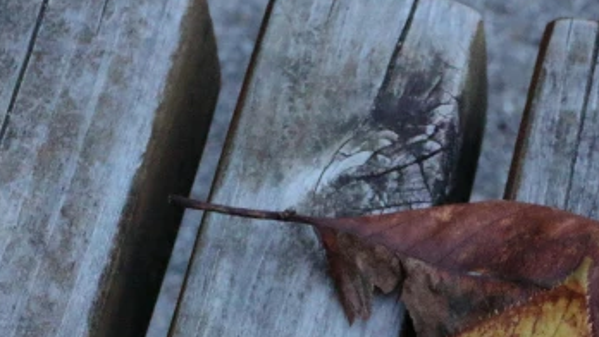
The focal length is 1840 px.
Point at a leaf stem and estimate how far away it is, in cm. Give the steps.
Location: (241, 210)
Opposite edges: (171, 198), (310, 220)
Apparent span = √((310 − 171)² + (220 − 198)²) = 141 px
Physical span ≈ 3.1 cm
Distance = focal length × physical span / apparent span = 1840 × 3.1 / 141 = 40.5 cm
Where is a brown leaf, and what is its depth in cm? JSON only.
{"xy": [531, 257], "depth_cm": 39.2}
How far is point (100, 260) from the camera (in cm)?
41.5
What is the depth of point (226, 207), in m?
0.410
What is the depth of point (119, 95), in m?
0.427
